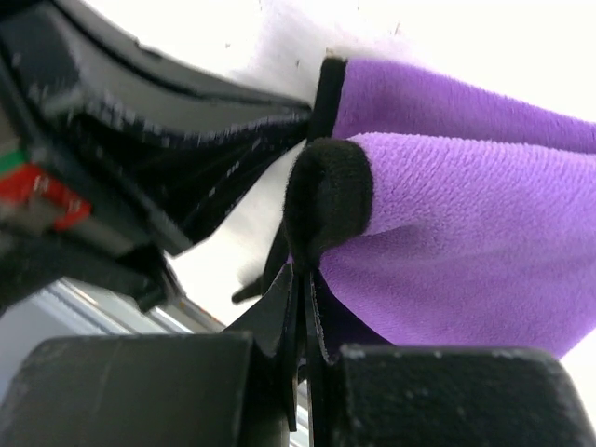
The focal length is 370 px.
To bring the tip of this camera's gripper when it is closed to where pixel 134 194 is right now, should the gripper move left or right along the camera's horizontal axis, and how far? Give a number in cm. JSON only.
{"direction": "left", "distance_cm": 4.5}

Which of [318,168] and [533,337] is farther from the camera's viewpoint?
[533,337]

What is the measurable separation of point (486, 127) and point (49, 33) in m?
0.15

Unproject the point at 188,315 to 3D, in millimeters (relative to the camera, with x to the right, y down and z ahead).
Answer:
(-86, 63, 268)

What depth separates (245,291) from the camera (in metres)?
0.23

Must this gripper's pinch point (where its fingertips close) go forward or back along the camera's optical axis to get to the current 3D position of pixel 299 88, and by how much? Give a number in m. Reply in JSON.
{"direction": "forward", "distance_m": 0.021}

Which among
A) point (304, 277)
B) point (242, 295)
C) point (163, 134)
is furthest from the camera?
point (242, 295)

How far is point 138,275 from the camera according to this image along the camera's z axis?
12.1 centimetres

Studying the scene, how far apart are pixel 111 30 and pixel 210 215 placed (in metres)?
0.07

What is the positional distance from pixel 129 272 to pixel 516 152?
129 millimetres

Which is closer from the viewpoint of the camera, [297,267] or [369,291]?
[297,267]

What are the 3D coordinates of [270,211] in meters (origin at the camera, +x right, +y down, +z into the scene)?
(-0.020, -0.010, 0.206)

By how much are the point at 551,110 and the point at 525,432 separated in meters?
0.15

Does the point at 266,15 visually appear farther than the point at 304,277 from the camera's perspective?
Yes

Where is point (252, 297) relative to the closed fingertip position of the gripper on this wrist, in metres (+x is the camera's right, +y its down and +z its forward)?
(-0.031, 0.025, 0.079)

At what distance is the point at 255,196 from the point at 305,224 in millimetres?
88

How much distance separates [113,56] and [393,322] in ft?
0.50

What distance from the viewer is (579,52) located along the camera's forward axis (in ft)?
0.43

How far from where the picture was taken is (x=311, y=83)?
6.61 inches

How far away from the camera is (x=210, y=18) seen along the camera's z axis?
16.9 centimetres

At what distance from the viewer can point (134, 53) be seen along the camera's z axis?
108mm

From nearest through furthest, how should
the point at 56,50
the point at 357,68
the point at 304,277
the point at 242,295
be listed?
the point at 56,50 < the point at 304,277 < the point at 357,68 < the point at 242,295

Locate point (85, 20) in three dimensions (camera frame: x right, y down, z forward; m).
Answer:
(-0.056, -0.053, 0.093)

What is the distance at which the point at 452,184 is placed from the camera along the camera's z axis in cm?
10.8

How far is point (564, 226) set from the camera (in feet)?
0.41

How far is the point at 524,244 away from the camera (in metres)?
0.13

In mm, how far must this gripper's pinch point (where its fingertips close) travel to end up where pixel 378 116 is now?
74
